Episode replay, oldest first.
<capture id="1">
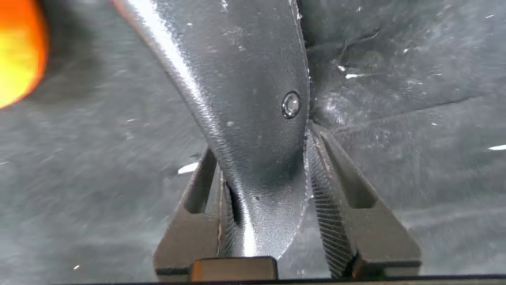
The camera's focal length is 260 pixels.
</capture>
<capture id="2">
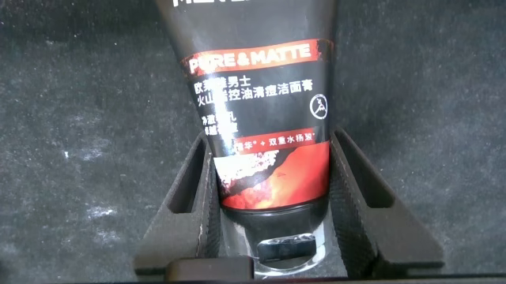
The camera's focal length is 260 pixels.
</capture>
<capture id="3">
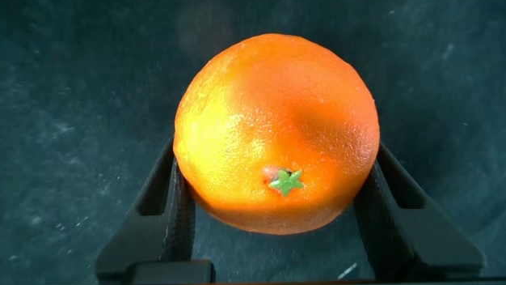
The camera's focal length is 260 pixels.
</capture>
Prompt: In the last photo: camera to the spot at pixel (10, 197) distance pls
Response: 12.4 cm

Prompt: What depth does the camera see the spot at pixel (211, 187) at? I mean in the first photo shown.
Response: 8.5 cm

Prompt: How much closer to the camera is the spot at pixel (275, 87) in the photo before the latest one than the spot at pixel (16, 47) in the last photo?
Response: 2.5 cm

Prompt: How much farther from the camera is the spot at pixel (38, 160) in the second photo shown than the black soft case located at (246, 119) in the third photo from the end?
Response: 4.2 cm

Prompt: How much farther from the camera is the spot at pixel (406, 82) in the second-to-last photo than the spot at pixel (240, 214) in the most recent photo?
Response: 3.4 cm

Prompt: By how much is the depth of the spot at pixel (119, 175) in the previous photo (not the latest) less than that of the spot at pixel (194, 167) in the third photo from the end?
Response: 4.5 cm

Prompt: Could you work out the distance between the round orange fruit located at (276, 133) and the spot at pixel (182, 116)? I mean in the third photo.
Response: 3.2 cm

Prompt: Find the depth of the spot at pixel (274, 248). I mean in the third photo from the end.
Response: 11.1 cm

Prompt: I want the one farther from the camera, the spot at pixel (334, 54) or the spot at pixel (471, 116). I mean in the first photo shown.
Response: the spot at pixel (471, 116)

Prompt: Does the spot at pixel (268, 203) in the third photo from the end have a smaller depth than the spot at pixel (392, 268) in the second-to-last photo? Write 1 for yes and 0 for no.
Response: 0

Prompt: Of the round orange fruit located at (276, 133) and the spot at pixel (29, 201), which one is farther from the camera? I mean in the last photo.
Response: the spot at pixel (29, 201)

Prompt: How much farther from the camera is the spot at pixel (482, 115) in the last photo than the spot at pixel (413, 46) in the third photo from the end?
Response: 6.4 cm

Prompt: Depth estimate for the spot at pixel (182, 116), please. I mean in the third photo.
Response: 8.4 cm

